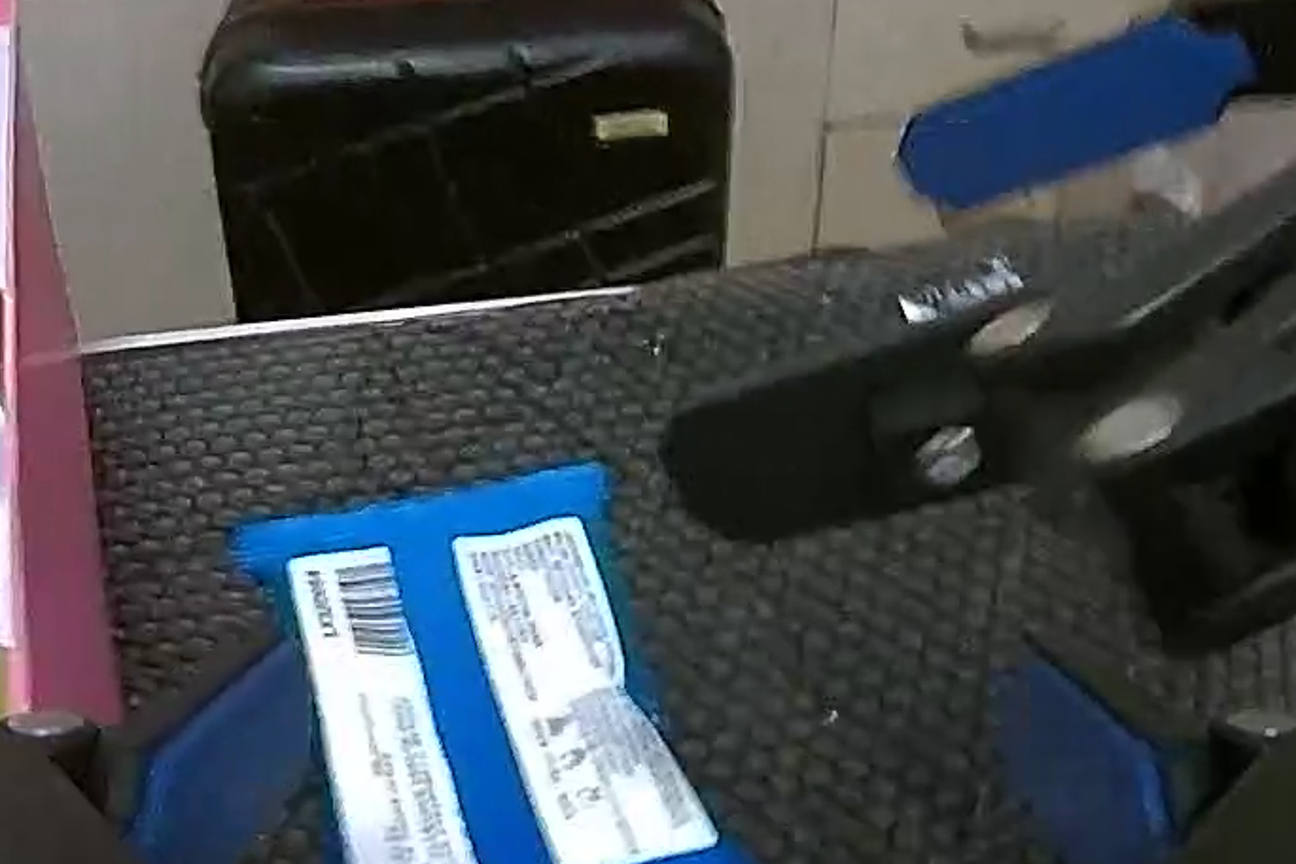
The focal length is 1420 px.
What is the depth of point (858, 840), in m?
0.26
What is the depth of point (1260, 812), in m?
0.09
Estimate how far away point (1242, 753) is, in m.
0.10
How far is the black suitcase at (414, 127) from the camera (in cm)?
92.6
